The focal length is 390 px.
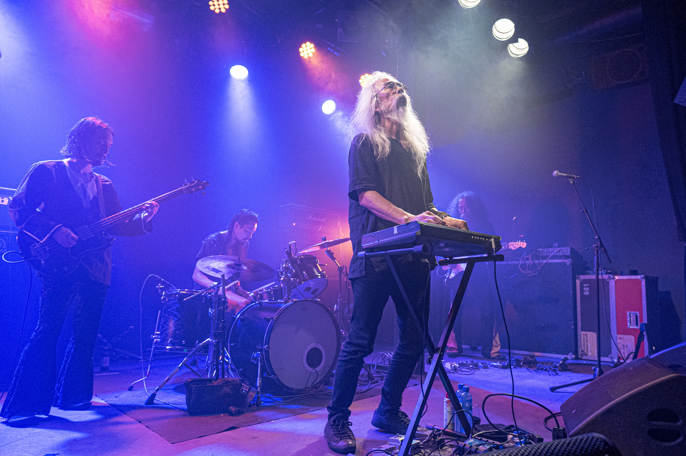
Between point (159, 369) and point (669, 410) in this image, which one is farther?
point (159, 369)

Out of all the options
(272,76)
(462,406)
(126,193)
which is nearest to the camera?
(462,406)

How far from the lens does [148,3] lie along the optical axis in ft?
17.5

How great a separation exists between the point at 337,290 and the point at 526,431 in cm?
430

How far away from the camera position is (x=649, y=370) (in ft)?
5.13

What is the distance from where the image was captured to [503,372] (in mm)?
4461

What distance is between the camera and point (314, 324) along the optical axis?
3.52m

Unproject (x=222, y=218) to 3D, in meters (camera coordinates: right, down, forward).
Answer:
(-1.96, -0.15, 6.33)

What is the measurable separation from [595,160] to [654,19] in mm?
3143

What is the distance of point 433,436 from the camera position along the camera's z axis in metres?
2.12

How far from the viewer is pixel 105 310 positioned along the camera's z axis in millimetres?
5066

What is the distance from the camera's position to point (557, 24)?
627cm

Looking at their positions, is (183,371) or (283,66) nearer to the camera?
(183,371)

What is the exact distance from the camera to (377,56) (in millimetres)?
6707

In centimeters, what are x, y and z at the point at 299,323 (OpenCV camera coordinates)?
(-38, 85, 343)

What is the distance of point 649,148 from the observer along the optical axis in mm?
5816

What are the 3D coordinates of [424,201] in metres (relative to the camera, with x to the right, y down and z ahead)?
(0.51, -0.17, 2.44)

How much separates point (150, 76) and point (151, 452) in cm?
520

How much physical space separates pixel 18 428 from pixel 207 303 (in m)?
1.58

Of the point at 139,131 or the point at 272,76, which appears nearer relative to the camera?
the point at 139,131

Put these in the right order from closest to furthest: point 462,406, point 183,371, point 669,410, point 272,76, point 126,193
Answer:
point 669,410 < point 462,406 < point 183,371 < point 126,193 < point 272,76

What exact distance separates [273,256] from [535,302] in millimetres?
4083

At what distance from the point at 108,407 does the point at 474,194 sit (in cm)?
511
